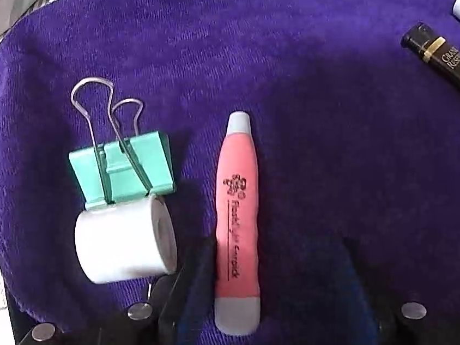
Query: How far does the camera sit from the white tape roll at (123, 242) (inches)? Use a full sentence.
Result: Relative to the camera, the white tape roll at (123, 242) sits at a depth of 4.0 inches.
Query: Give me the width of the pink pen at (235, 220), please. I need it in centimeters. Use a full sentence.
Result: From the image, the width of the pink pen at (235, 220) is estimated at 1.5 centimeters.
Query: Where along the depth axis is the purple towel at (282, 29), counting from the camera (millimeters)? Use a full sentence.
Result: The distance between the lens and the purple towel at (282, 29) is 174 millimeters.
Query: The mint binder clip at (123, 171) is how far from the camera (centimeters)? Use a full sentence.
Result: Seen from the camera, the mint binder clip at (123, 171) lies at a depth of 12.5 centimeters.
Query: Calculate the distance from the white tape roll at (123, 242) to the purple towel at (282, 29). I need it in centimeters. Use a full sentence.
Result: The 3D distance between the white tape roll at (123, 242) and the purple towel at (282, 29) comes to 13.4 centimeters.
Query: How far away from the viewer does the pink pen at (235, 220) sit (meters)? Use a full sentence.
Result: The z-distance from the camera to the pink pen at (235, 220) is 0.120 meters.
